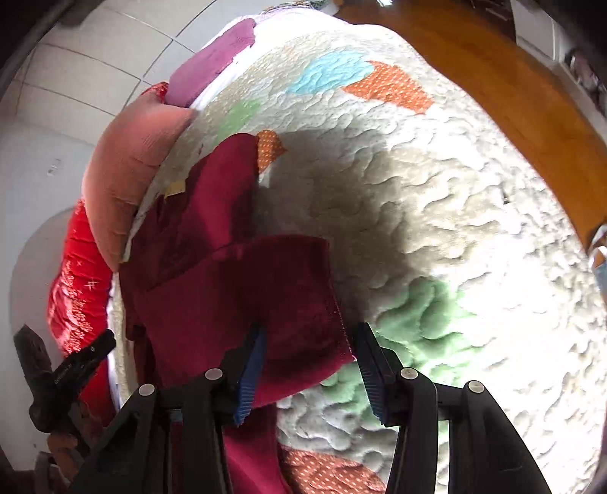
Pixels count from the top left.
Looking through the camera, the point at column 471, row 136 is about 11cm away.
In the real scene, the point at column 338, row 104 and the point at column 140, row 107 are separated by 50cm, point to point.
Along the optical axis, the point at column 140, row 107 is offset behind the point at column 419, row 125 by 21cm.
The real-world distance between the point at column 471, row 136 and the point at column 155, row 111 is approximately 51cm.
